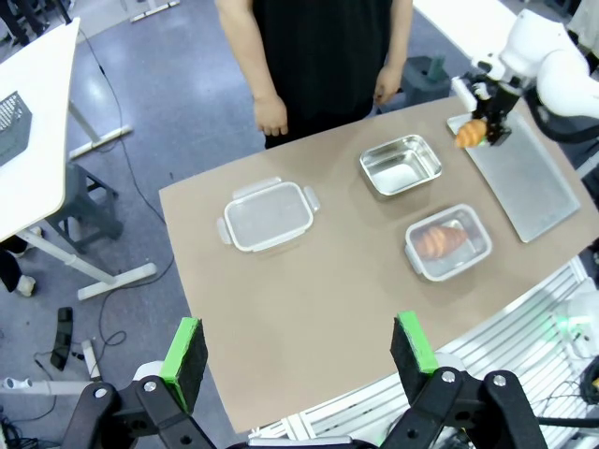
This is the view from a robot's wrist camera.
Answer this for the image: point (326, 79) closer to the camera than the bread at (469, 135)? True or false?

false

